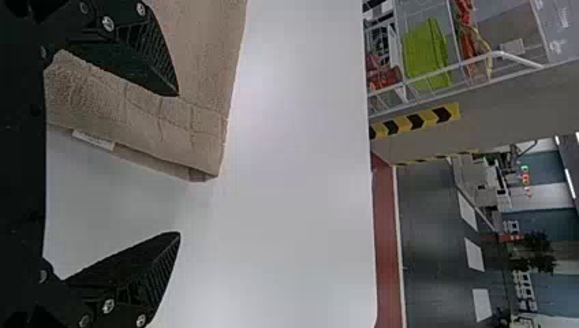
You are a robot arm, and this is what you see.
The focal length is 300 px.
Q1. What's the front-to-back distance from pixel (83, 167) to pixel (527, 312), relative to the camera?
Options: 11.01 metres | 22.62 metres | 5.36 metres | 46.46 metres
A1. 11.01 metres

Q2. Pixel (492, 122) and pixel (273, 34): which one is nearer to the camera?
Options: pixel (273, 34) | pixel (492, 122)
A2. pixel (273, 34)

Q3. How much greater is the camera distance to pixel (561, 49) than to pixel (154, 178)?
Options: 1.15 metres | 0.62 metres
A3. 1.15 metres

Q4. What is the Euclidean distance between pixel (154, 178) and pixel (83, 167)?
Options: 0.05 metres | 0.12 metres
A4. 0.05 metres

Q5. Give me the direct distance from pixel (527, 312) to pixel (369, 92).
Options: 21.84 metres | 9.07 metres | 5.84 metres | 14.08 metres
A5. 14.08 metres

Q6. Is pixel (369, 92) less than 1 metre away from where the picture was taken?
Options: Yes | No
A6. No

